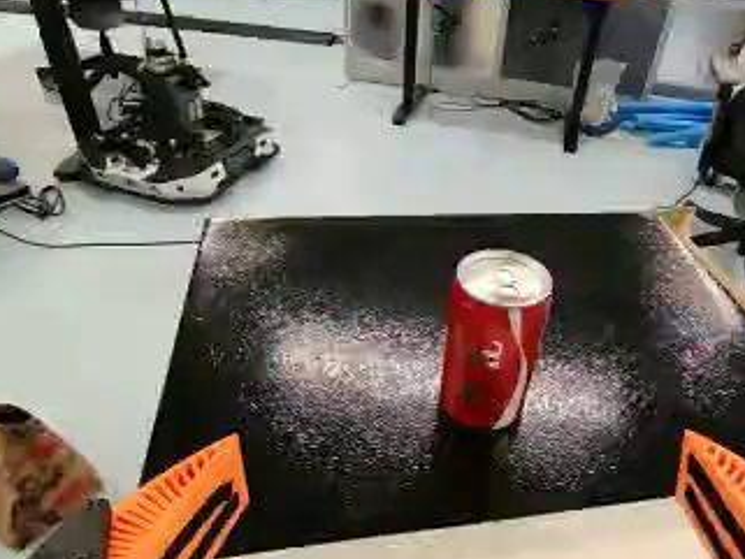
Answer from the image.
| grip width for the silver lid @ (497, 277) | 5.4cm |
